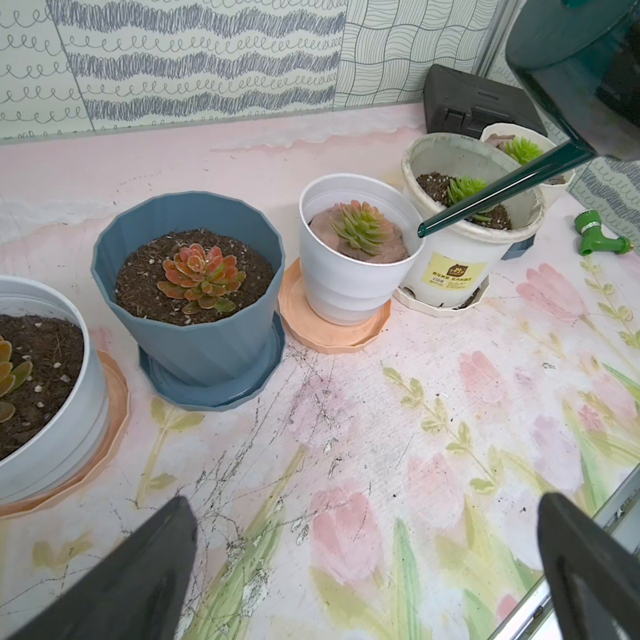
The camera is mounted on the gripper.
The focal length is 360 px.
the cream pot at pixel (464, 260) separation from fingertips (inches): 13.1
Euclidean distance to the pinkish-green rosette at pixel (362, 224) from fingertips (inches): 11.2
